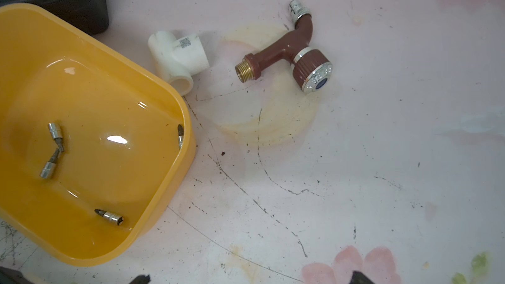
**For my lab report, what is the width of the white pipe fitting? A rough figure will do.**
0.06 m

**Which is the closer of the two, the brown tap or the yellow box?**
The brown tap

